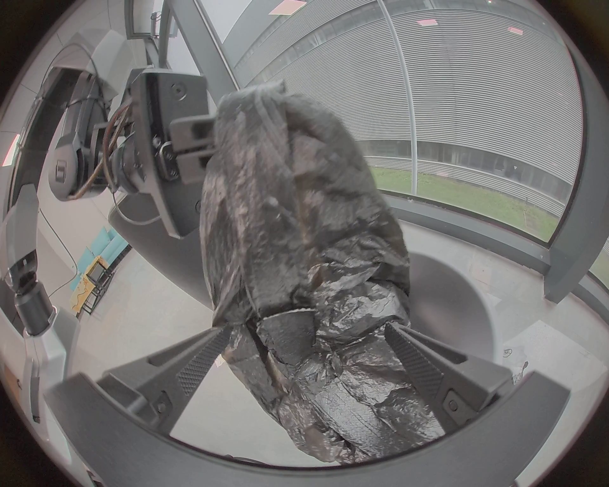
Question: Give me the depth of the point at 372,136.
Options: 0.845 meters | 0.302 meters | 0.506 meters
Answer: 0.506 meters

Question: Q: distance between the point at 163,234 and the point at 372,136?
Options: 5.339 meters | 2.680 meters | 1.345 meters | 0.675 meters
Answer: 0.675 meters

Question: Say the depth of the point at 163,234.
Options: 0.362 meters | 0.127 meters | 0.214 meters
Answer: 0.214 meters

Question: what is distance of the point at 401,258 to the camera
Options: 0.078 meters | 0.036 meters | 0.053 meters | 0.115 meters
Answer: 0.115 meters

Question: The point at 407,235 to the point at 392,106, how far?
Options: 0.152 meters | 0.421 meters | 0.213 meters | 0.300 meters
Answer: 0.421 meters

Question: How far does the point at 407,235 lie from the point of view of this shot?
Options: 0.260 meters | 0.146 meters | 0.466 meters | 0.835 meters
Answer: 0.466 meters

Question: Distance of the point at 392,106 from the lens?
Options: 0.957 meters | 0.608 meters | 0.386 meters
Answer: 0.386 meters

